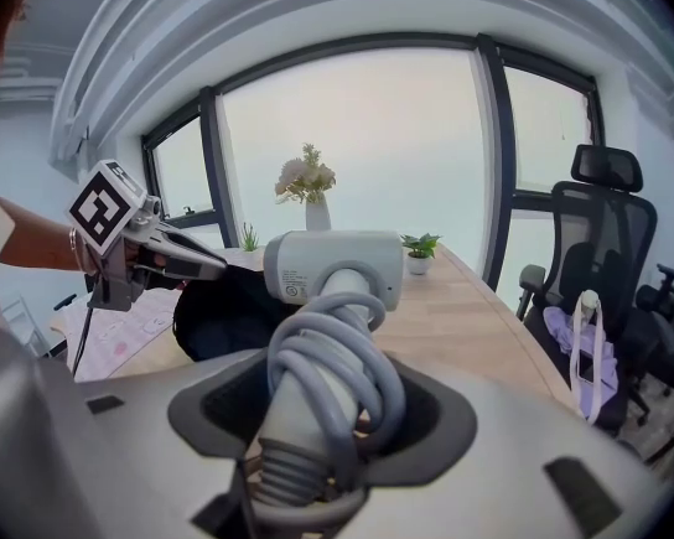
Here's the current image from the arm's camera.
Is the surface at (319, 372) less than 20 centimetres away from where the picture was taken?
Yes.

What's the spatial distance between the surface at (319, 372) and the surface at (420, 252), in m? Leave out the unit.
0.411

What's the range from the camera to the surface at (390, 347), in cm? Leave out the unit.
25.0

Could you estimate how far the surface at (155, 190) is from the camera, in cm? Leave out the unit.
119.5

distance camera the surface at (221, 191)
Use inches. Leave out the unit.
41.4

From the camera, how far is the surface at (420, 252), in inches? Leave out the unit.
16.7

